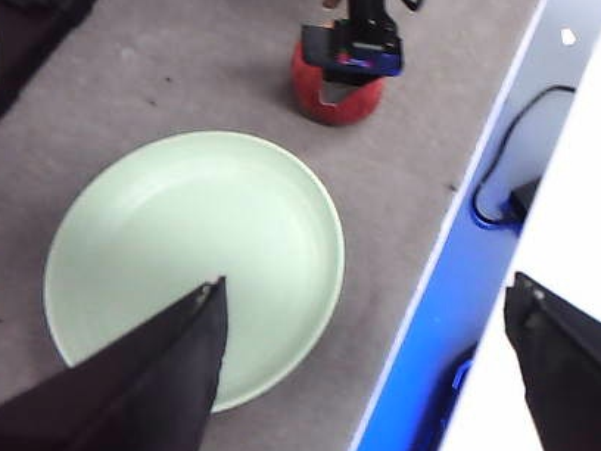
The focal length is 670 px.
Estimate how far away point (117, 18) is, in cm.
57.7
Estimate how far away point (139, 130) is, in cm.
52.8
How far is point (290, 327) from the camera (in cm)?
45.3
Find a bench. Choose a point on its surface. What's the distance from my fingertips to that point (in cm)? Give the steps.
Where the fingertips would meet: pixel (368, 296), depth: about 13.3 cm
Bench: pixel (181, 58), depth: about 55.7 cm
Ahead = object depth - fingertip depth = 55.7 - 13.3 = 42.4 cm
Right of the fingertips: about -15.5 cm
Down from the fingertips: about -11.3 cm
Total distance = sqrt(ahead^2 + right^2 + down^2) = sqrt(42.4^2 + (-15.5)^2 + (-11.3)^2) = 46.5 cm
